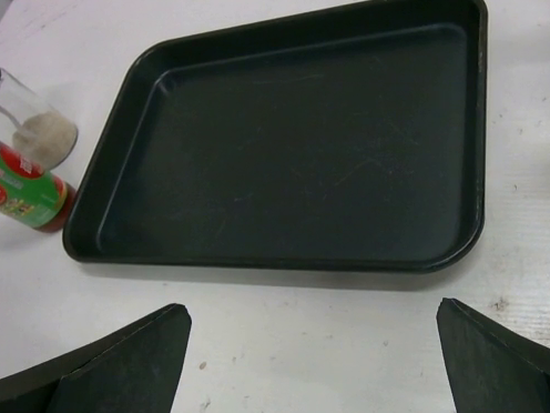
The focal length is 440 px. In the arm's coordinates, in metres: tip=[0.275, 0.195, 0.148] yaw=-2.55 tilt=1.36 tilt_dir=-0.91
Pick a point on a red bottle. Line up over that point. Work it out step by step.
Red bottle: pixel (8, 183)
Where the gripper would land: (393, 381)
Gap right in the image ≈ -0.290 m
Gap up in the image ≈ 0.167 m
Image right, in the arm's axes = (cos(yaw), sin(yaw)) = (cos(-2.55), sin(-2.55)) = (-0.830, -0.558)
Image up, in the arm's axes = (-sin(yaw), cos(yaw)) = (0.558, -0.830)
Move = gap right × image right + gap up × image up = -0.290 × (-0.830, -0.558) + 0.167 × (0.558, -0.830) = (0.334, 0.023) m
Goal = tip + move = (0.275, 0.195) + (0.334, 0.023) = (0.609, 0.218) m
Length of the move = √(0.334² + 0.023²) = 0.335 m
Lined up to begin with (within 0.02 m)? 0.335 ≥ 0.02, so no
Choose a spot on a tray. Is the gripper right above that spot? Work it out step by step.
Tray: pixel (314, 140)
Where the gripper would land: (393, 381)
Gap right in the image ≈ -0.046 m
Gap up in the image ≈ 0.191 m
Image right, in the arm's axes = (cos(yaw), sin(yaw)) = (cos(-2.55), sin(-2.55)) = (-0.830, -0.558)
Image up, in the arm's axes = (-sin(yaw), cos(yaw)) = (0.558, -0.830)
Move = gap right × image right + gap up × image up = -0.046 × (-0.830, -0.558) + 0.191 × (0.558, -0.830) = (0.145, -0.133) m
Goal = tip + move = (0.275, 0.195) + (0.145, -0.133) = (0.420, 0.062) m
Length of the move = √(0.145² + (-0.133)²) = 0.197 m
Lined up (within 0.02 m)? 0.197 ≥ 0.02, so no
